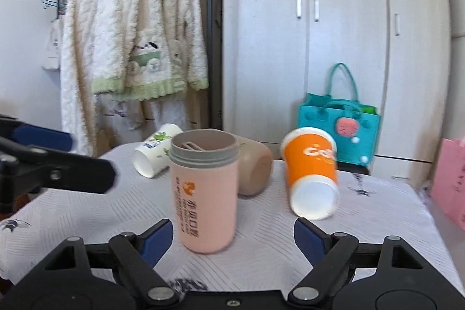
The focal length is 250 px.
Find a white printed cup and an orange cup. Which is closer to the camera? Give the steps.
White printed cup: at (156, 153), depth ≈ 36.7 cm
Orange cup: at (312, 175), depth ≈ 27.8 cm
Depths: 27.8 < 36.7
Closer: orange cup
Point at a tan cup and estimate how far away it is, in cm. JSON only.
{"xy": [254, 170], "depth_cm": 31.2}
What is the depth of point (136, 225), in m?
0.274
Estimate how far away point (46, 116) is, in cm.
109.2
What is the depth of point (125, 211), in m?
0.298
